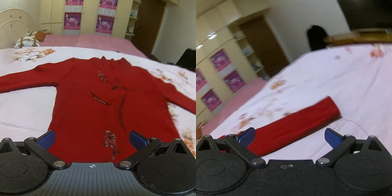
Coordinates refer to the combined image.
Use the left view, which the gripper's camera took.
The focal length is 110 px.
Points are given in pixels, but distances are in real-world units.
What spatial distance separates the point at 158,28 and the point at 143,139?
3784 millimetres

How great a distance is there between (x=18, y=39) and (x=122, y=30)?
223.0 cm

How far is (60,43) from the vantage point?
1.477 metres

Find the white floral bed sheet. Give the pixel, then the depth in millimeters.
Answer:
[9, 113], 218 millimeters

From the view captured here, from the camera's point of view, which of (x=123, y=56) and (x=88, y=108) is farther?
(x=123, y=56)

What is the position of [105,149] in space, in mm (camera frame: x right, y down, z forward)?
(15, 99, 202)

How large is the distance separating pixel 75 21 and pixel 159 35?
2489 millimetres

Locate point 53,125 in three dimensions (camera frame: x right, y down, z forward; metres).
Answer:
(-0.092, 0.056, 0.218)

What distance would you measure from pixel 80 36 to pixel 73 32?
76.8 centimetres

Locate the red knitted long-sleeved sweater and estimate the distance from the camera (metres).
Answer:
(100, 96), 0.309 metres

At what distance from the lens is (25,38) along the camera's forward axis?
1.126 m

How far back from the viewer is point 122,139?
0.223 m

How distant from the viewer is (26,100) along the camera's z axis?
0.850 feet

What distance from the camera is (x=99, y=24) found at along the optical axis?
86.81 inches

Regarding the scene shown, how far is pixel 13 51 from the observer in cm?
49.6

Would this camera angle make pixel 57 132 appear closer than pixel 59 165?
No

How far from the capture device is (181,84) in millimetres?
497

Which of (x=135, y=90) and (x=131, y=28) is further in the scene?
(x=131, y=28)

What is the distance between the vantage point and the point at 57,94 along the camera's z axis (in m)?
0.285
